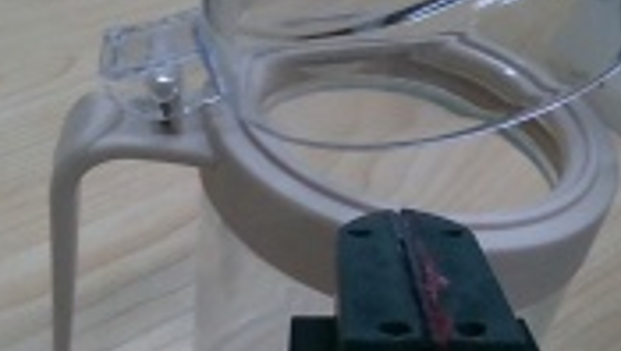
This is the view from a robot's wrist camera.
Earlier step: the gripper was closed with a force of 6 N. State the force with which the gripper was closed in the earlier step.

The gripper was closed with a force of 6 N.

Which one is deeper in the image, the spot at x=94, y=239 or the beige collar at pixel x=565, y=193?

The spot at x=94, y=239

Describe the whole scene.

A clear container with a beige rim and a beige side handle stands on a light wood-grain surface, with its transparent lid raised. A dark gripper with a reddish mark on it reaches in from the bottom of the view, in front of the container.

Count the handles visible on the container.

One handle.

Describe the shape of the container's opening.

The opening is rounded and looks like an oval from this angle.

